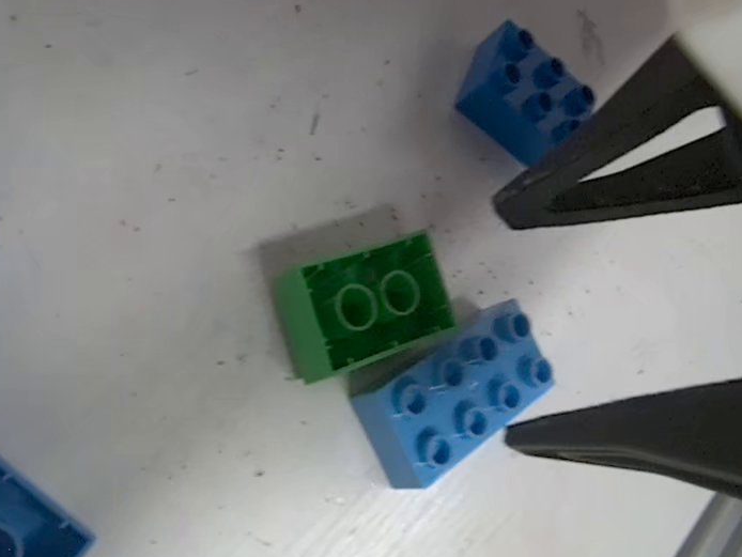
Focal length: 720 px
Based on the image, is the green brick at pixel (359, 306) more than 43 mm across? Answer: No
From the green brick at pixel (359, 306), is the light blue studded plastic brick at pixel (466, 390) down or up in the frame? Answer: Down
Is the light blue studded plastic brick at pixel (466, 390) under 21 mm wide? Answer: No
